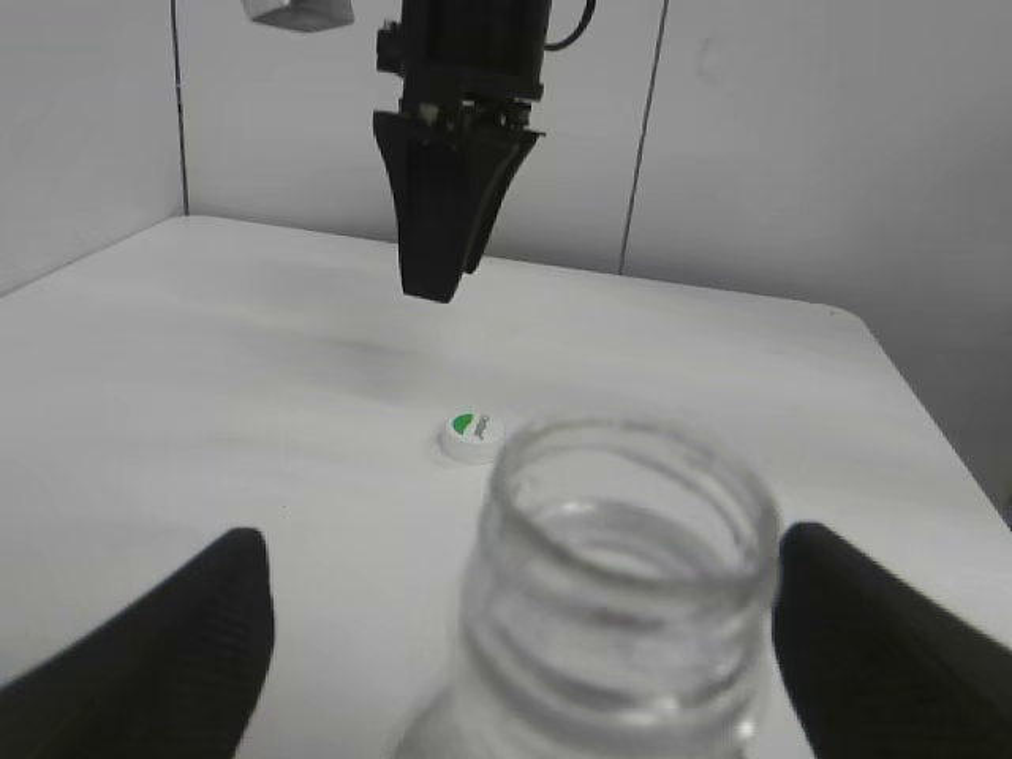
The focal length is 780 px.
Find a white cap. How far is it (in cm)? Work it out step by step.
Pixel: (472, 435)
Endpoints: (440, 438), (503, 438)
Span in the image = 503 - 440 = 63 px
True span ~ 3.4 cm
Depth = focal length * true span / span in the image = 780 * 3.4 / 63 = 42.1 cm
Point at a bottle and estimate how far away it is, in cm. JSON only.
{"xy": [620, 577], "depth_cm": 32.7}
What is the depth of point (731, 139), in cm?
66.8
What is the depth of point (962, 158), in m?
0.645
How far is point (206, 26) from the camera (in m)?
0.693
